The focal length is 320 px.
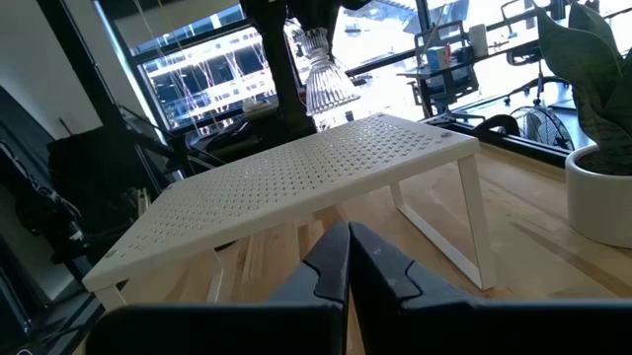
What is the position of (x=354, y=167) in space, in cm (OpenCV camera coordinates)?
(2.7, -1.0, 27.5)

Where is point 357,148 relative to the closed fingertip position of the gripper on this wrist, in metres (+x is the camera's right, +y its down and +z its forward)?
(0.025, -0.049, 0.211)

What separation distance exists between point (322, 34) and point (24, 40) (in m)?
3.786

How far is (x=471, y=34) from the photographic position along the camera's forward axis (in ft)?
8.461

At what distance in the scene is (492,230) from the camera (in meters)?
0.387

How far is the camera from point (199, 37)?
3.312 m

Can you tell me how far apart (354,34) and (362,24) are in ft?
0.425

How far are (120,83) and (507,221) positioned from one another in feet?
12.038

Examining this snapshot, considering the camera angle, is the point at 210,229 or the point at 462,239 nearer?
the point at 210,229

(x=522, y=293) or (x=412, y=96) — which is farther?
(x=412, y=96)

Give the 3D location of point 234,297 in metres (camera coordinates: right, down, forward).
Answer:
(-0.116, 0.157, 0.423)

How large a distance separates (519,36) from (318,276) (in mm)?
3593

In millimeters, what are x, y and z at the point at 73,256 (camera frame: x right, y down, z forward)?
(-634, 199, 807)

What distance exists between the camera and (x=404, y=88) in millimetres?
3427

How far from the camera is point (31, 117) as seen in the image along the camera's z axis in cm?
295.4

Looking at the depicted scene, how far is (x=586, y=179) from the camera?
0.306m

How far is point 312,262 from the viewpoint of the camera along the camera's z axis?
0.074 metres

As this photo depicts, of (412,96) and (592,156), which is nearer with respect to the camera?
(592,156)

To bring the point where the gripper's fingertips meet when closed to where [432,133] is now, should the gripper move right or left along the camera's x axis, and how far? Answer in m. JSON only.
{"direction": "right", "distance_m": 0.090}

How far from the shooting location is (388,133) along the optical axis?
0.335 m

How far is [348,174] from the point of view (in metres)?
0.264

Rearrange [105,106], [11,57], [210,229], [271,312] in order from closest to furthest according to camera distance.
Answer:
[271,312] → [210,229] → [105,106] → [11,57]

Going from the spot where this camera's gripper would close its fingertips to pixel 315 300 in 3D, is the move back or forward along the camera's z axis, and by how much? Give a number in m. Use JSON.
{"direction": "back", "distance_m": 0.051}

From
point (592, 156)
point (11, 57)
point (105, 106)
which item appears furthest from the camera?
point (11, 57)

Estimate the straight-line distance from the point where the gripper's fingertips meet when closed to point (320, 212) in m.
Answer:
0.467

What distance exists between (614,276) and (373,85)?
334.7 cm

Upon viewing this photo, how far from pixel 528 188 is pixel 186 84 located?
3.589 m
